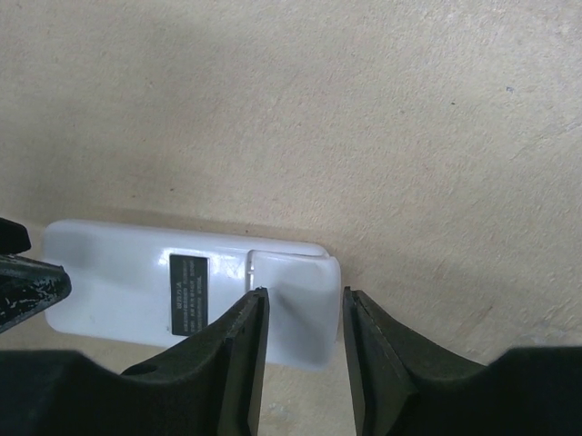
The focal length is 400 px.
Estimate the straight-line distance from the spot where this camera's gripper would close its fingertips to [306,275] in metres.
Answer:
0.01

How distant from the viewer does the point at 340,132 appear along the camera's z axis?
0.17m

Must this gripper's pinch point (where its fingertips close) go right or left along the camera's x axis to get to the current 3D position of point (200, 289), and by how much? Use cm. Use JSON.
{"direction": "left", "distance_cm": 4.4}

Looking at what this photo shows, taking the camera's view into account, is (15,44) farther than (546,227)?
Yes

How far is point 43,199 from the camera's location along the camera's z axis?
0.655 ft

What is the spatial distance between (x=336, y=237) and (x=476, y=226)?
0.194 feet

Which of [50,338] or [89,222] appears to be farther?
[50,338]

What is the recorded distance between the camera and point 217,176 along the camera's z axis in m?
0.18

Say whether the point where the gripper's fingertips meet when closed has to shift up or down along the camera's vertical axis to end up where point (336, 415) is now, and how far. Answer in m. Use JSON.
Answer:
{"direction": "down", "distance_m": 0.066}

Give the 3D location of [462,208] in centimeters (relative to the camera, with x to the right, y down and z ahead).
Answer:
(7.2, -0.4, 16.1)

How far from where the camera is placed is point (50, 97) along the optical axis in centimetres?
19.1

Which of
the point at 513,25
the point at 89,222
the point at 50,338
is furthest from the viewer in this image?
the point at 50,338

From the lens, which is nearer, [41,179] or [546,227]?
[546,227]

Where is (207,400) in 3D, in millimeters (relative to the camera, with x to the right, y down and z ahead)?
(-14, 31, 67)

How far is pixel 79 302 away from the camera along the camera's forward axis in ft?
0.60

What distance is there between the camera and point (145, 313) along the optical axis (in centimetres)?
17.7

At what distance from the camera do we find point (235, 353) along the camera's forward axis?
90mm

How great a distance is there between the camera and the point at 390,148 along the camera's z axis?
0.16 meters

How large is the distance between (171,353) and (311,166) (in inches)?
4.16

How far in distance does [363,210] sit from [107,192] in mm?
121

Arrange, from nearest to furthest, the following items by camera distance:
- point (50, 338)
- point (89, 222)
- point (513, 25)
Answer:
point (513, 25) < point (89, 222) < point (50, 338)

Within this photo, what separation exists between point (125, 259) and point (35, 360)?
0.15m

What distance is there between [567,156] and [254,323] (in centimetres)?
13.7

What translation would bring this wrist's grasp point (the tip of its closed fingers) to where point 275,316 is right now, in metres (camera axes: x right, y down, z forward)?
(-0.012, 0.013, 0.017)

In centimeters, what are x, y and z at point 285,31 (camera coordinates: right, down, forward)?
(-0.2, -7.8, 16.5)

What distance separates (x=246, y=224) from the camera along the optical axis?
0.593 feet

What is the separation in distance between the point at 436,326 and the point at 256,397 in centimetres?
8.8
